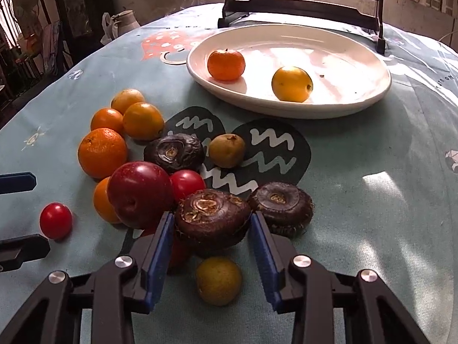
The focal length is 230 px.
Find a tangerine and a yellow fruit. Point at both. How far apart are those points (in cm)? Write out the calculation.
Tangerine: at (226, 64), depth ≈ 24.3 cm
Yellow fruit: at (291, 84), depth ≈ 19.2 cm
Offset across the image ≈ 6.7 cm
Depth offset = 24.3 - 19.2 = 5.1 cm
Total distance = √(offset across the image² + depth offset²) = √(6.7² + 5.1²) = 8.4 cm
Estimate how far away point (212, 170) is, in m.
0.186
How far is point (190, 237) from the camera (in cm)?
11.3
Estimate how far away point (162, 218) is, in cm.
11.0
